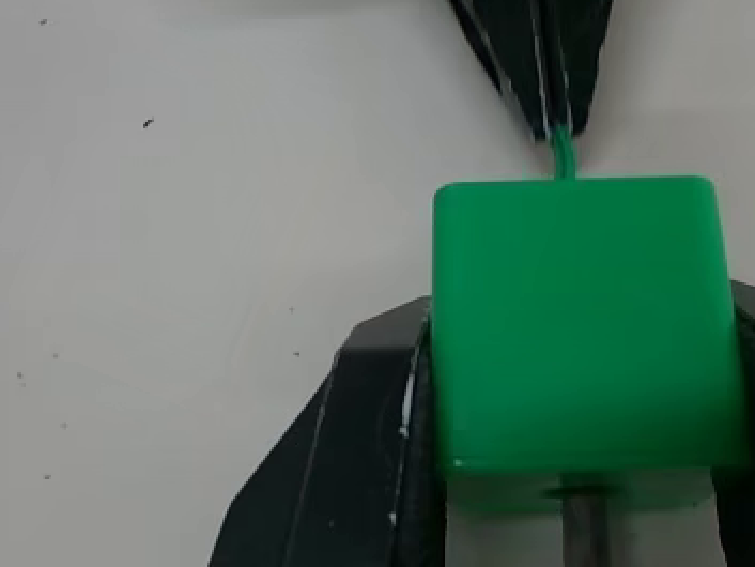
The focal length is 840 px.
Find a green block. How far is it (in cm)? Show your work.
Pixel: (584, 354)
Edges: (432, 348), (734, 337)
Span in the image = sqrt((734 - 432)**2 + (348 - 337)**2) = 302 px
Real span ~ 2.7 cm
Depth = focal length * real span / span in the image = 840 * 2.7 / 302 = 7.5 cm
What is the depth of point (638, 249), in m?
0.079
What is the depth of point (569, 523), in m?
0.091
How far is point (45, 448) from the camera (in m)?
0.102
